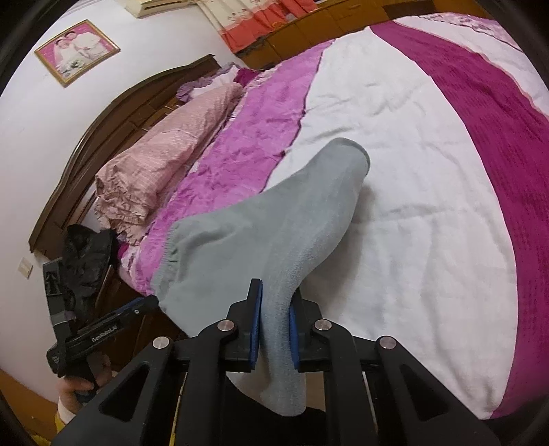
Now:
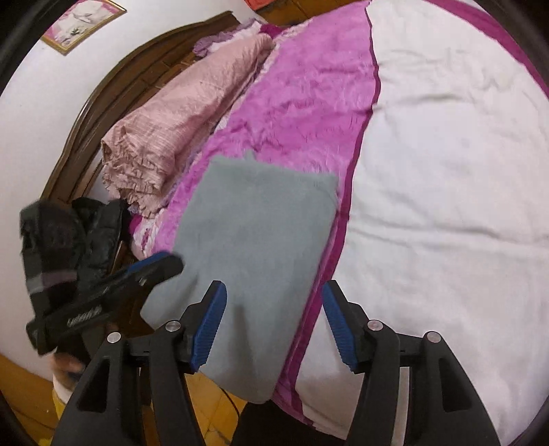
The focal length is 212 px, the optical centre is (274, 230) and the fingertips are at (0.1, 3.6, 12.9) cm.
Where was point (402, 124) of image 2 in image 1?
[295, 160]
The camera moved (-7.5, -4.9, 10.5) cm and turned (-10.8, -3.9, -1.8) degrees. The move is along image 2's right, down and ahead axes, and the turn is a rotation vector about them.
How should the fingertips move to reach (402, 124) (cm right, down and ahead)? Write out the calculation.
In image 1: (295, 160)
Lens distortion: too large to triangulate
Depth ≈ 16.9 cm
Right of the camera ≈ 13.2 cm
Down from the camera ≈ -10.9 cm
From the fingertips = (right, down, depth) - fingertips = (13.2, -10.9, 16.9) - (0.1, 3.6, 12.9) = (13.1, -14.5, 4.0) cm
Would the fingertips close on that exact spot? no
